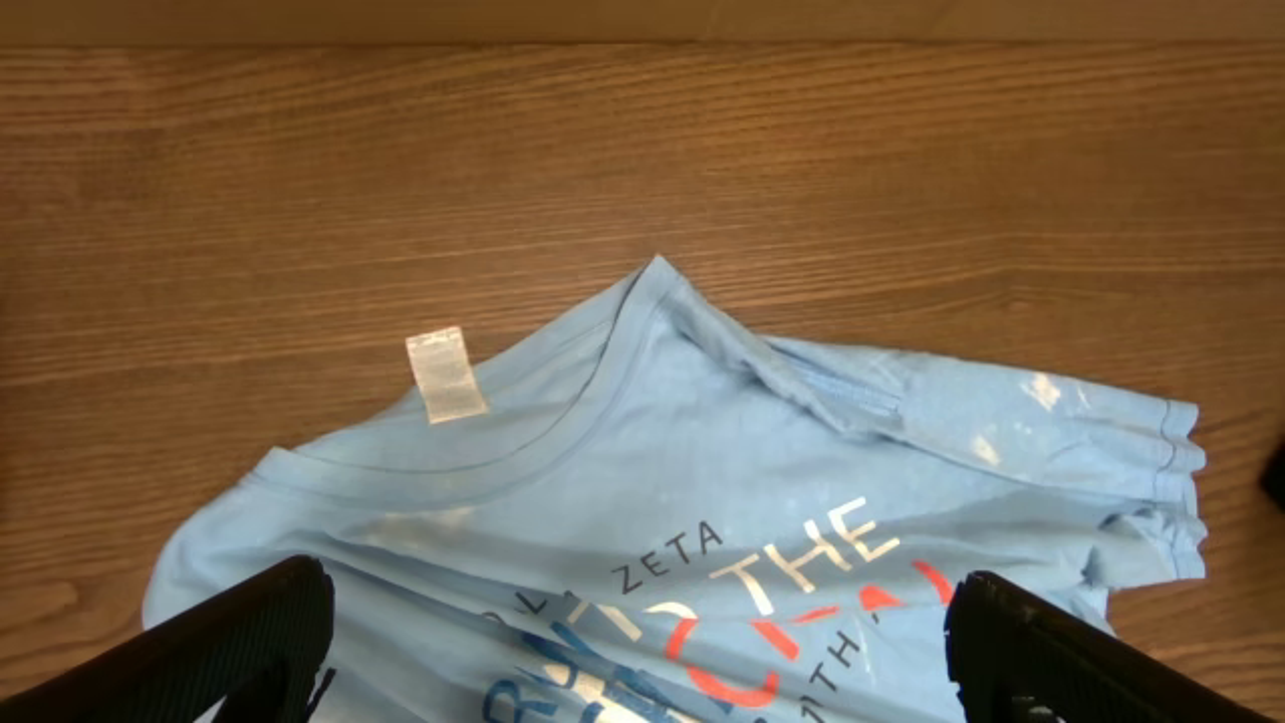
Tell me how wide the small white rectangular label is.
Width-wise, the small white rectangular label comes in at 2.6 cm.
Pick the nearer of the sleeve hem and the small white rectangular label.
Of the two, the sleeve hem and the small white rectangular label, the one nearest the camera is the small white rectangular label.
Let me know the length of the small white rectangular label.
End to end, the small white rectangular label spans about 4.5 cm.
